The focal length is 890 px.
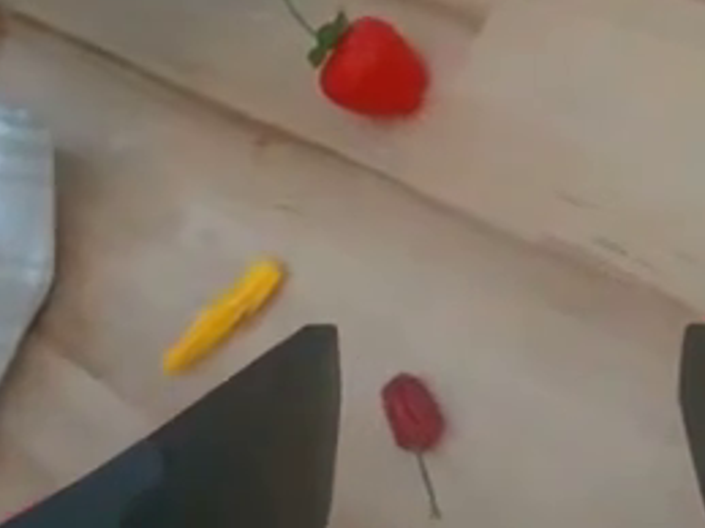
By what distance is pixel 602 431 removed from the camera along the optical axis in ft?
1.029

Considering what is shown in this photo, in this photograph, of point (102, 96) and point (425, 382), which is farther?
point (102, 96)

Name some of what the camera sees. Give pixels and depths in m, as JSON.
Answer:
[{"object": "small dark red cherry", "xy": [412, 417], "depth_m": 0.335}]

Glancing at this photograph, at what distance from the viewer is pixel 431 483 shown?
339 millimetres

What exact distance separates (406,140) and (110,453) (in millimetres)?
191

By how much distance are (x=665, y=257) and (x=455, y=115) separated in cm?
10.6

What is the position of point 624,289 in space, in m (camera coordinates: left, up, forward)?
(-0.101, -0.010, 0.320)

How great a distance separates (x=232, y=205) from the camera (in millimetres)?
407

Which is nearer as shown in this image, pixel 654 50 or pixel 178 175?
pixel 654 50

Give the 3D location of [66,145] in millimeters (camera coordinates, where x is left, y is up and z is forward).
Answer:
(144, 61, 462)

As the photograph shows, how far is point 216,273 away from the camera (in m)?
0.403

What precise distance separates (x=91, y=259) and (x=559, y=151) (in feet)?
0.760

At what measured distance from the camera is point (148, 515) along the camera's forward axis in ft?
0.208

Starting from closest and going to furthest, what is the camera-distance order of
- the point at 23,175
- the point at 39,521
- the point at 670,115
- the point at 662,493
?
the point at 39,521 → the point at 662,493 → the point at 670,115 → the point at 23,175

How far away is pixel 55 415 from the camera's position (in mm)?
427

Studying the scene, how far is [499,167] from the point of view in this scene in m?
0.352

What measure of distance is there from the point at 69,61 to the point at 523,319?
286mm

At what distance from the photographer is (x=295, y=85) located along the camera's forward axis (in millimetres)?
405
